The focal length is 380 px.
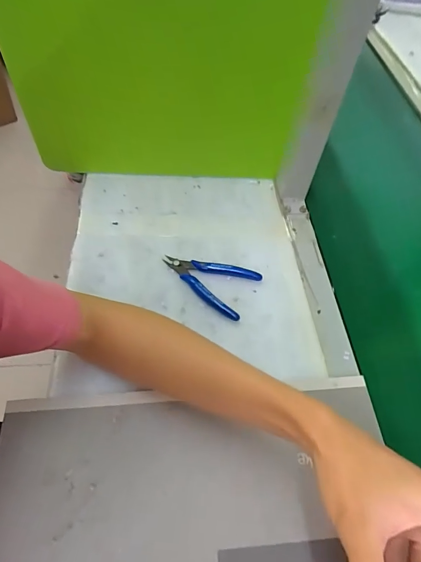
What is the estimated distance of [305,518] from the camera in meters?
0.333

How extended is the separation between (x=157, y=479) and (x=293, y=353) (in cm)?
19.4

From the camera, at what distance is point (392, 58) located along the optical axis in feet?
2.894

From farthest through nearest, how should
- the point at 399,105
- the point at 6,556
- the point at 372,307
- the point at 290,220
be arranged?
the point at 399,105 → the point at 372,307 → the point at 290,220 → the point at 6,556

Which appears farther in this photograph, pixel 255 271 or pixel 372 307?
pixel 372 307

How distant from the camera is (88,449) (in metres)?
0.356

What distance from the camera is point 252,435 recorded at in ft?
1.219

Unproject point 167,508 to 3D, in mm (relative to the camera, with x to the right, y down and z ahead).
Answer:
(-38, 202, 334)

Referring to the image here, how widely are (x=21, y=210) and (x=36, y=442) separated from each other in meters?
1.757

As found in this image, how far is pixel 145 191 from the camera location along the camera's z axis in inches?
22.18

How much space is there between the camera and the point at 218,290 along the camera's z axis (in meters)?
0.469

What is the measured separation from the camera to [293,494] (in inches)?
13.54

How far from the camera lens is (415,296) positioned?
0.617 m

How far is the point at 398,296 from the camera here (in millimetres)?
622

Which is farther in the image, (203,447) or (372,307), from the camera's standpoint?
(372,307)

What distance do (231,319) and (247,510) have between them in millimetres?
194

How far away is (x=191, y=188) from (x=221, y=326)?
0.244 meters

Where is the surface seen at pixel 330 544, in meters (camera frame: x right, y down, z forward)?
(0.103, 0.225, 0.321)

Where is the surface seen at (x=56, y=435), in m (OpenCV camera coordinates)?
(-0.147, 0.148, 0.360)

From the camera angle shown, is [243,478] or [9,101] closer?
[243,478]

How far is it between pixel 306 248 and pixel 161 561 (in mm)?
393

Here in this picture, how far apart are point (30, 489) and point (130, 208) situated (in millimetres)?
363

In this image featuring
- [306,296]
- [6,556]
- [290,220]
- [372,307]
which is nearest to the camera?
[6,556]
